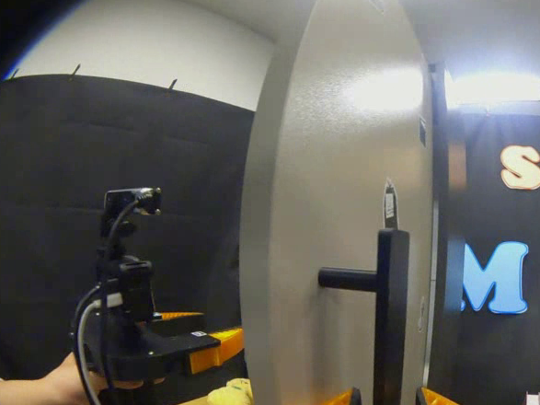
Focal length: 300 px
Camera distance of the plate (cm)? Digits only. not in frame
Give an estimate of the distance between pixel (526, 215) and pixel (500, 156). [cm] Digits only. 33
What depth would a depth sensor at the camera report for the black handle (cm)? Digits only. 9
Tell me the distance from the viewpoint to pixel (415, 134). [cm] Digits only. 29
